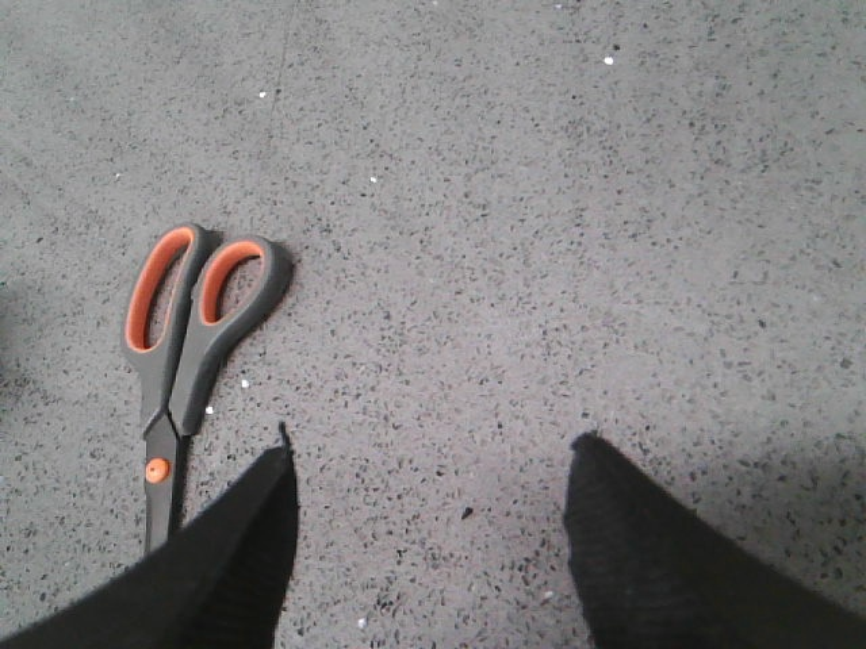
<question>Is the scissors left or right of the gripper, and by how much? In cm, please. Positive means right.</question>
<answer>-11.1</answer>
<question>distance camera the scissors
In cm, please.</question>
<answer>29.0</answer>
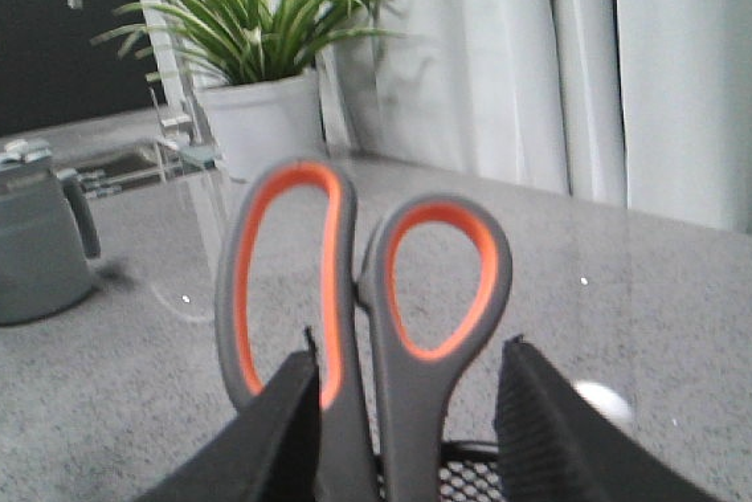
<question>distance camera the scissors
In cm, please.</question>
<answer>14.2</answer>
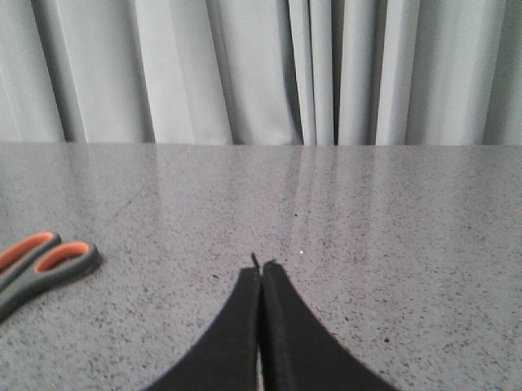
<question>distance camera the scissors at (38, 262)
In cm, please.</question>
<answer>30.3</answer>
